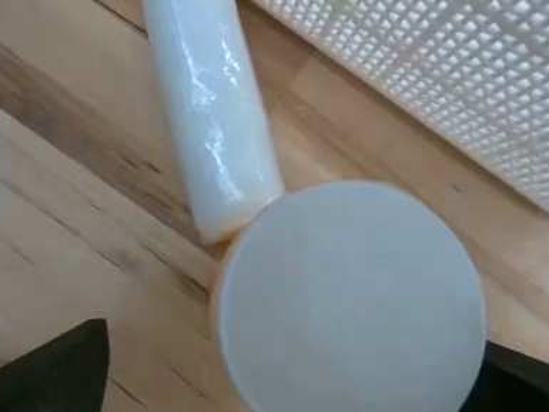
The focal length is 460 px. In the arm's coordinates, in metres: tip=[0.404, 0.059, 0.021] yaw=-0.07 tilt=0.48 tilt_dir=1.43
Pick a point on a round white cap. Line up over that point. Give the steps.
Round white cap: at (352, 321)
Spot straight below the gripper: (269, 337)
Gap right in the picture ≈ 0.009 m
Gap up in the picture ≈ 0.005 m
Picture right, in the arm's axes = (cos(yaw), sin(yaw)) = (cos(-0.07), sin(-0.07)) = (0.998, -0.070)
Picture up, in the arm's axes = (-sin(yaw), cos(yaw)) = (0.070, 0.998)
Move = gap right × picture right + gap up × picture up = 0.009 × (0.998, -0.070) + 0.005 × (0.070, 0.998) = (0.009, 0.004) m
Target = tip + move = (0.404, 0.059) + (0.009, 0.004) = (0.413, 0.063) m
Distance to move = √(0.009² + 0.004²) = 0.010 m
Lined up to begin with (within 0.02 m)? 0.010 < 0.02, so yes
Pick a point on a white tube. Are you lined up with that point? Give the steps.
White tube: at (204, 116)
Spot straight below the gripper: (269, 337)
Gap right in the picture ≈ -0.015 m
Gap up in the picture ≈ 0.057 m
Picture right, in the arm's axes = (cos(yaw), sin(yaw)) = (cos(-0.07), sin(-0.07)) = (0.998, -0.070)
Picture up, in the arm's axes = (-sin(yaw), cos(yaw)) = (0.070, 0.998)
Move = gap right × picture right + gap up × picture up = -0.015 × (0.998, -0.070) + 0.057 × (0.070, 0.998) = (-0.011, 0.058) m
Target = tip + move = (0.404, 0.059) + (-0.011, 0.058) = (0.393, 0.117) m
Distance to move = √((-0.011)² + 0.058²) = 0.059 m
Lined up (within 0.02 m)? 0.059 ≥ 0.02, so no
